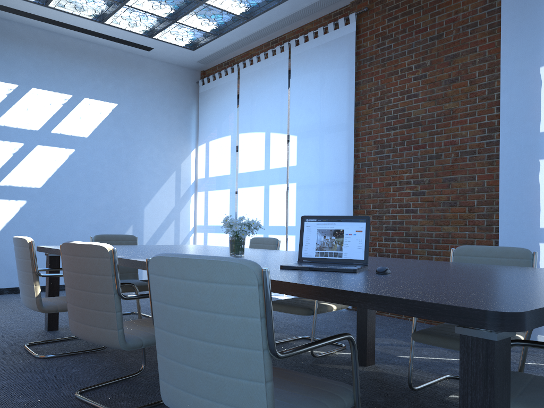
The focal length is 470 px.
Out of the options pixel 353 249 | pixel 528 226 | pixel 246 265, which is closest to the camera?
pixel 246 265

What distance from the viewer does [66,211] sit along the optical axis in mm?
7392

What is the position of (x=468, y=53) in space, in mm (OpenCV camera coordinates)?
(2048, -1763, 4898)

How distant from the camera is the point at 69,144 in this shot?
7420mm

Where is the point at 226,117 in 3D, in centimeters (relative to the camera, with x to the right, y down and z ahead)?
(-79, -183, 814)

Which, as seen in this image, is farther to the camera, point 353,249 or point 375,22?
point 375,22

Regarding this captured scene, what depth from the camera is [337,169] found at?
615 centimetres

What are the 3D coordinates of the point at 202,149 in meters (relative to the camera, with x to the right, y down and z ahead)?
(-1.29, -1.36, 8.72)

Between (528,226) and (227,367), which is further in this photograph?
(528,226)

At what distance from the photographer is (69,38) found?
7.43 m

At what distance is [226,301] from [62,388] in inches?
81.3

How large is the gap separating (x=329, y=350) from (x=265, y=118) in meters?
4.33

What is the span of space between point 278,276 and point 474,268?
4.22 feet

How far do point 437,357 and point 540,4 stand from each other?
3320mm

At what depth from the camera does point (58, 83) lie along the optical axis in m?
7.31

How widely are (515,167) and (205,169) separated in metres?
5.46

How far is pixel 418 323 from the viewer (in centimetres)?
522

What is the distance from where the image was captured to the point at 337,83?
6.19 meters

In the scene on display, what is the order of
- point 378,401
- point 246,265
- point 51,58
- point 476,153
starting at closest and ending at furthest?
point 246,265
point 378,401
point 476,153
point 51,58

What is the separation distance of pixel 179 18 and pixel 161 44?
3.53 ft

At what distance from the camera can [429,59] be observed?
5249 millimetres

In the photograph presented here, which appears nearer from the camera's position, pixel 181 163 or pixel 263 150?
pixel 263 150

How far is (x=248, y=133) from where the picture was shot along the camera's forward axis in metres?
7.64
